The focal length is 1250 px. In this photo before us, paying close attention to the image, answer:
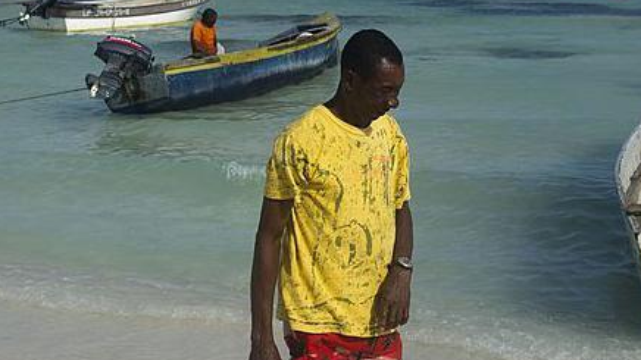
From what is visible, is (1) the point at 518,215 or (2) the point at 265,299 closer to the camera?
(2) the point at 265,299

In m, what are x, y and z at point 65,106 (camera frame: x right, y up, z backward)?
(-3.48, 1.00, -17.36)

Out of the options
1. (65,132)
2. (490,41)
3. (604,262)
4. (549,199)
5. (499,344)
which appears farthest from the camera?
(490,41)

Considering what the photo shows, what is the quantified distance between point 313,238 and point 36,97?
15148 mm

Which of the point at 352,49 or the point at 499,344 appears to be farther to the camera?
the point at 499,344

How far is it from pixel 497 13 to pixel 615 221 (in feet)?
76.0

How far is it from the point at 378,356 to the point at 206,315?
408cm

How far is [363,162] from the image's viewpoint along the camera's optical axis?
12.1 feet

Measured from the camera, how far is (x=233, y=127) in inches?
607

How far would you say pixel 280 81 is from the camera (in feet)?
57.8

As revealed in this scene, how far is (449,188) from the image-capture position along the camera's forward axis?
457 inches

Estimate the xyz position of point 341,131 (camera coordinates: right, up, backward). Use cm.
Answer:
(6, 14, -365)

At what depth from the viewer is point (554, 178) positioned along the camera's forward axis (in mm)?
11993

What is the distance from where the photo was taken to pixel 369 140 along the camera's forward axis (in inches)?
146

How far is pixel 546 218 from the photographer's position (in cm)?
1048

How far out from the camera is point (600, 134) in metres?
14.4

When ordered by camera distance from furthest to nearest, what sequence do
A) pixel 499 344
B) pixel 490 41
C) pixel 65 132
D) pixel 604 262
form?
pixel 490 41 → pixel 65 132 → pixel 604 262 → pixel 499 344

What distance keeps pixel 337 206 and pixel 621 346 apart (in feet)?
13.2

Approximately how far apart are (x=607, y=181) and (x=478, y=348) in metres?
5.13

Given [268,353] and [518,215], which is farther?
[518,215]

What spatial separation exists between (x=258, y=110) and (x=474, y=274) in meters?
8.20

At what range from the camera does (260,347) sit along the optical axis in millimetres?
3718

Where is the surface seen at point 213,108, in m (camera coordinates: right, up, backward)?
(-1.40, 0.95, -16.66)
